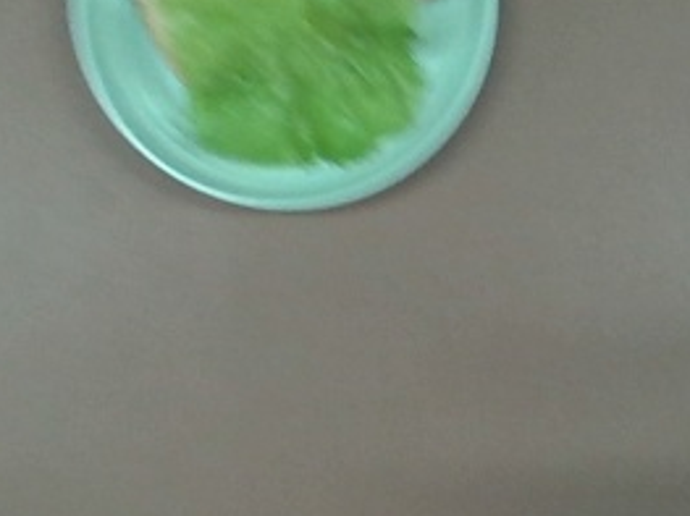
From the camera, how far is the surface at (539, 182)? ~51cm.
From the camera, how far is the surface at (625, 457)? ~50cm.
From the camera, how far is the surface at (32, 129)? ~51cm.
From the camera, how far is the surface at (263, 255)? ~51cm.
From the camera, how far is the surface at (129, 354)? ~50cm.
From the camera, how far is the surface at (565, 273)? ~51cm.
